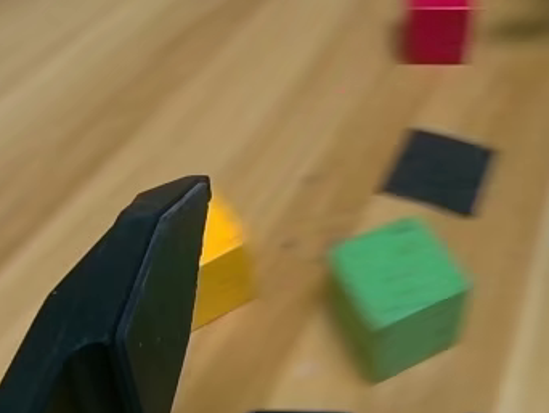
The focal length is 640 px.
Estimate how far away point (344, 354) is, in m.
0.248
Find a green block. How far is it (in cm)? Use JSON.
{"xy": [400, 286], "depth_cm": 22.5}
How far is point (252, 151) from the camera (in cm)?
33.5
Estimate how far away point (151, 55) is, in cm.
40.2
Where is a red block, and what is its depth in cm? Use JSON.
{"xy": [435, 34], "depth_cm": 37.4}
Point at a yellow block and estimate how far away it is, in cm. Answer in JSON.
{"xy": [225, 270], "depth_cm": 24.0}
